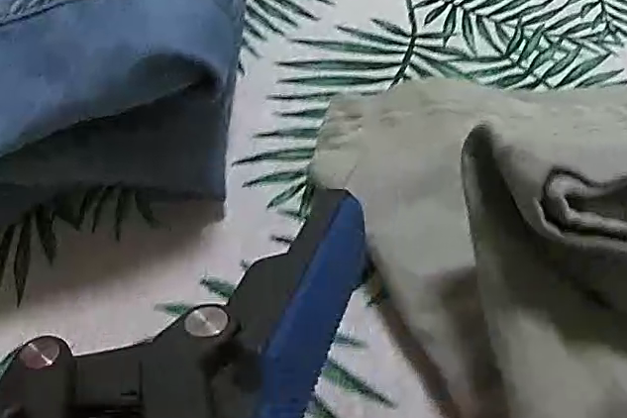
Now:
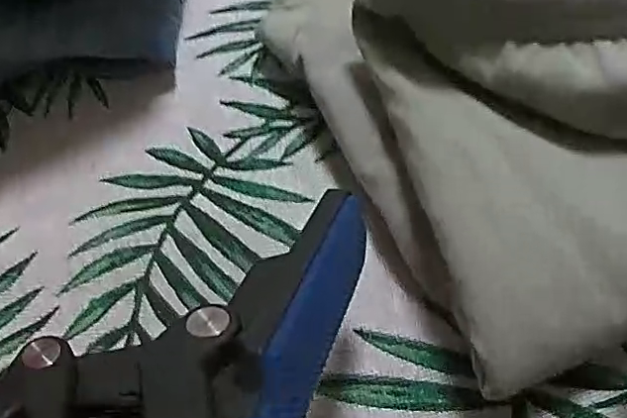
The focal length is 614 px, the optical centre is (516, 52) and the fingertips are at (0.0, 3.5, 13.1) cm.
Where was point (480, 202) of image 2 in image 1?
[523, 341]
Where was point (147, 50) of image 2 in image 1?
[197, 184]
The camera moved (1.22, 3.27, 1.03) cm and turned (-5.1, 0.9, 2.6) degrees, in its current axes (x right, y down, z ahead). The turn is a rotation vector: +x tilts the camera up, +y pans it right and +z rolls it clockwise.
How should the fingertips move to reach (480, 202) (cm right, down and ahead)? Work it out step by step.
In image 1: (523, 341)
Lens distortion: too large to triangulate
Depth by eye ~ 13.7 cm
Right of the camera = (x - centre x) * depth / focal length = (480 - 516) * 13.7 / 614 = -0.8 cm
Down from the camera = (y - centre y) * depth / focal length = (202 - 52) * 13.7 / 614 = 3.3 cm
Offset = (right, down, depth) - fingertips = (-0.8, 3.3, 13.7) - (0.0, 3.5, 13.1) = (-0.8, -0.2, 0.6) cm
Between the fingers? maybe
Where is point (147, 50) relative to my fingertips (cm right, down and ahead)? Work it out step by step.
In image 1: (197, 184)
Lens distortion: too large to triangulate
Depth by eye ~ 17.4 cm
Right of the camera ~ -12.1 cm
Down from the camera ~ -0.1 cm
Offset = (right, down, depth) - fingertips = (-12.1, -0.1, 17.4) - (0.0, 3.5, 13.1) = (-12.1, -3.6, 4.3) cm
Between the fingers? no
